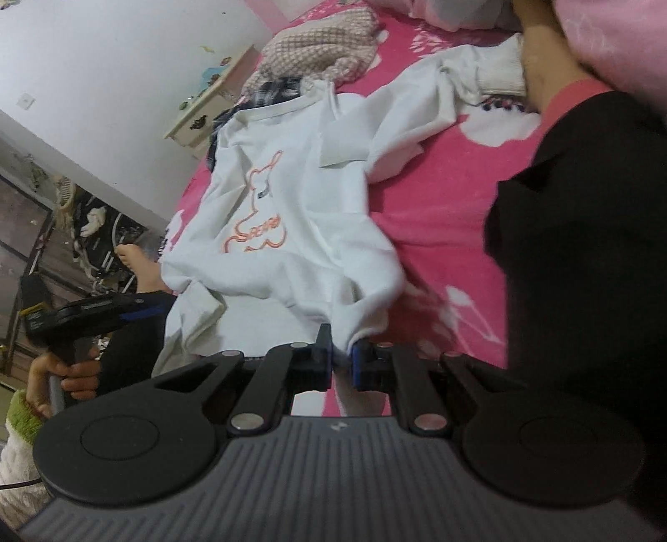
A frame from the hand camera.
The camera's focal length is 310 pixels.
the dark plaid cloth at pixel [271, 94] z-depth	51.9 centimetres
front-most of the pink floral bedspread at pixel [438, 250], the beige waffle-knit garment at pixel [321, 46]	The pink floral bedspread
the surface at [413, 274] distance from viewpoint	24.0 centimetres
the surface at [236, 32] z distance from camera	105.7 centimetres
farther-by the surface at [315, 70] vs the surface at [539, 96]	26.5 centimetres
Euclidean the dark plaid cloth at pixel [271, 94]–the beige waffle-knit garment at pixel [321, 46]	13.5 centimetres
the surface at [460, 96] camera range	28.8 centimetres
